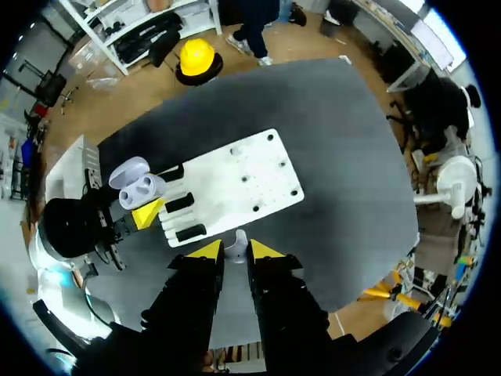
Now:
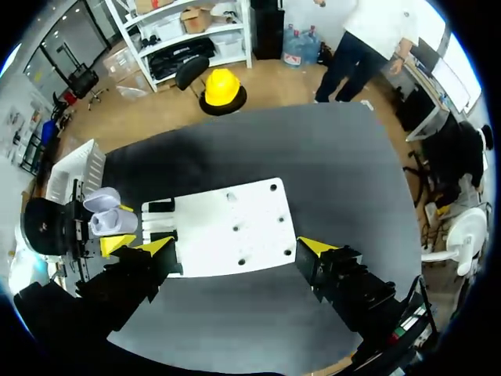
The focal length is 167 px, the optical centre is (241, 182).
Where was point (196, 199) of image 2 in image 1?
[202, 160]
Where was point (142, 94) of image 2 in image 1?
[114, 81]
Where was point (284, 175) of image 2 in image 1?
[277, 125]
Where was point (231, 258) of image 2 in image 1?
[245, 207]
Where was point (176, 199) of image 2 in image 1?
[184, 164]
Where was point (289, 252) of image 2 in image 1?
[295, 192]
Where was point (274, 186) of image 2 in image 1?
[271, 136]
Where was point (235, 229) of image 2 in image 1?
[243, 180]
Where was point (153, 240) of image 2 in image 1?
[170, 210]
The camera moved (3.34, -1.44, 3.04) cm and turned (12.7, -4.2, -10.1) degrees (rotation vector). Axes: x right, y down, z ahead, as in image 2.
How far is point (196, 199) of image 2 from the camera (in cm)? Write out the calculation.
In image 1: (202, 160)
Lens distortion: small
Corrected for the turn = (202, 160) rotated by (-12.7, 4.2, 10.1) degrees = (216, 192)
Shift in x = 216 − 196 = 20 px
Pixels from centre = 216 − 241 = -25 px
Depth = (focal length × move right − pixels from centre × move ahead) / shift = (167 × 3.34 − (-25) × 3.04) / 20 = (557.78 − (-76)) / 20 = 633.78 / 20 = 31.7 cm
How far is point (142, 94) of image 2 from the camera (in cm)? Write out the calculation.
In image 1: (114, 81)
Lens distortion: too large to triangulate
Depth by eye ≈ 154.5 cm
